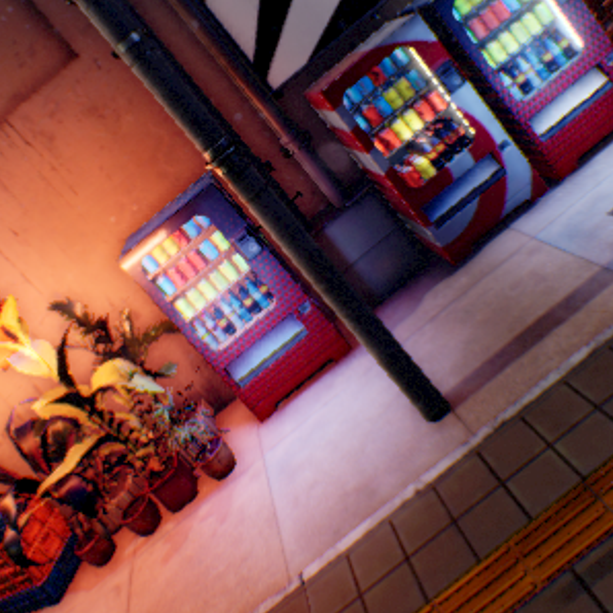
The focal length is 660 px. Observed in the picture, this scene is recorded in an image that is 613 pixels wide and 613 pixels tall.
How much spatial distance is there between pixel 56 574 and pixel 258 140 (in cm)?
457

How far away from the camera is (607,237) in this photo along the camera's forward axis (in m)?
5.21

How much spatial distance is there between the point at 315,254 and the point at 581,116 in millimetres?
3272

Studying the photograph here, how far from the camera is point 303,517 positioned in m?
5.10

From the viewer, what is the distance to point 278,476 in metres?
5.69

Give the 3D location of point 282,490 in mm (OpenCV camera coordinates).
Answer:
(-220, 1379, 5504)

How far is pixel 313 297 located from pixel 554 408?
2.86 metres

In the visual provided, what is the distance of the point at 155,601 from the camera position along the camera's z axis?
5.51m

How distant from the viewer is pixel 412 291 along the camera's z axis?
6.57m

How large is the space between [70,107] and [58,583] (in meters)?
4.51

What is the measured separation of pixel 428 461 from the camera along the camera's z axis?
4681mm

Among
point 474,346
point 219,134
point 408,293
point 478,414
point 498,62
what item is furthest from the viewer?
point 408,293

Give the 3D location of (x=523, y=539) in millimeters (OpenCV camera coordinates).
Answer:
(1081, 1143, 3799)

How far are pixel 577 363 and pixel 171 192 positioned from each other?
3944 millimetres

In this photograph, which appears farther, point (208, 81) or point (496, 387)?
point (208, 81)

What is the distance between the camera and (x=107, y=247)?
21.5 feet

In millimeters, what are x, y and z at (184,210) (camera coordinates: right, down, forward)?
(-1095, -863, 5695)

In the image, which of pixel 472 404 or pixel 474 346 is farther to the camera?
pixel 474 346

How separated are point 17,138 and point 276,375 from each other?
11.2 ft

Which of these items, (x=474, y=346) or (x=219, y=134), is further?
(x=474, y=346)

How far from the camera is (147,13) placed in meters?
5.88

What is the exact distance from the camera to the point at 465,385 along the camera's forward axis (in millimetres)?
5008

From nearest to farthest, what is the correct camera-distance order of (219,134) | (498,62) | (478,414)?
1. (219,134)
2. (478,414)
3. (498,62)
